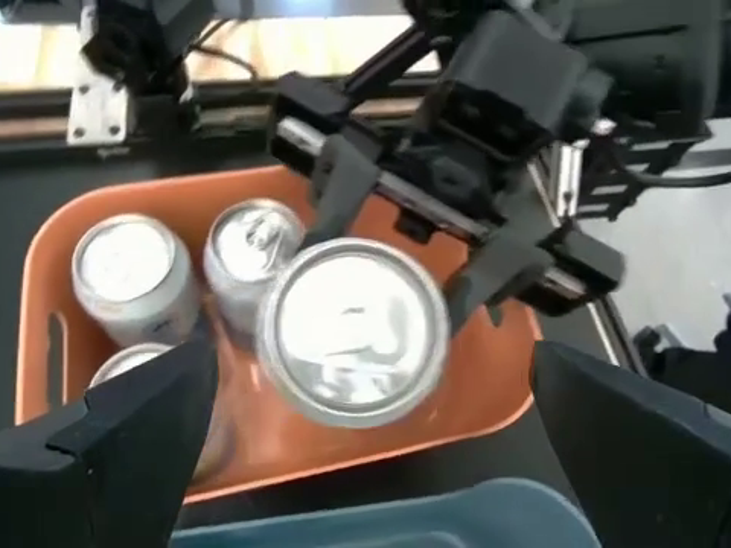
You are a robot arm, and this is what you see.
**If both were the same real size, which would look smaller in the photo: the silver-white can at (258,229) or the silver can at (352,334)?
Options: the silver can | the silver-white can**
the silver-white can

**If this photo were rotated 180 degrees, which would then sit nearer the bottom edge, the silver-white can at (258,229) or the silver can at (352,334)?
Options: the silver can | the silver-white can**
the silver-white can

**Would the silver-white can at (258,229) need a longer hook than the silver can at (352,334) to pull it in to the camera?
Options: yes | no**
yes

